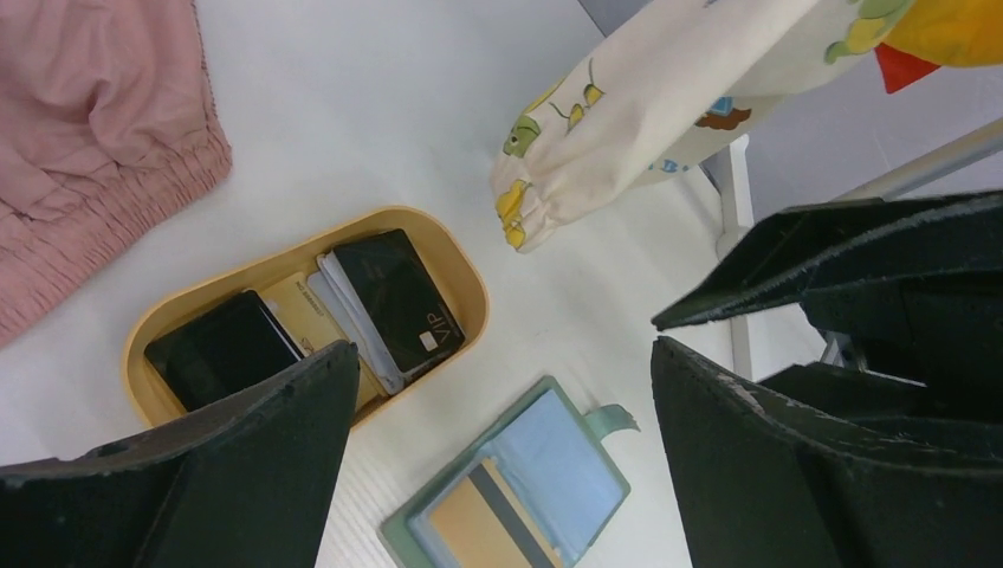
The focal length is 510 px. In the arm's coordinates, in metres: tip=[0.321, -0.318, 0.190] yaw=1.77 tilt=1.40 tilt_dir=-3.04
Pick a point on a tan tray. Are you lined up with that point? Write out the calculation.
Tan tray: at (447, 263)
Going straight down, the gripper lands at: (349, 450)
Error right in the image ≈ 0.040 m
Error up in the image ≈ 0.118 m
Image right, in the arm's axes = (cos(yaw), sin(yaw)) = (cos(1.77), sin(1.77)) = (-0.198, 0.980)
Image up, in the arm's axes = (-sin(yaw), cos(yaw)) = (-0.980, -0.198)
Move = error right × image right + error up × image up = 0.040 × (-0.198, 0.980) + 0.118 × (-0.980, -0.198) = (-0.124, 0.016) m
Target = tip + move = (0.321, -0.318) + (-0.124, 0.016) = (0.197, -0.302) m
Length of the move = √((-0.124)² + 0.016²) = 0.125 m
Lined up (within 0.02 m)? 0.125 ≥ 0.02, so no
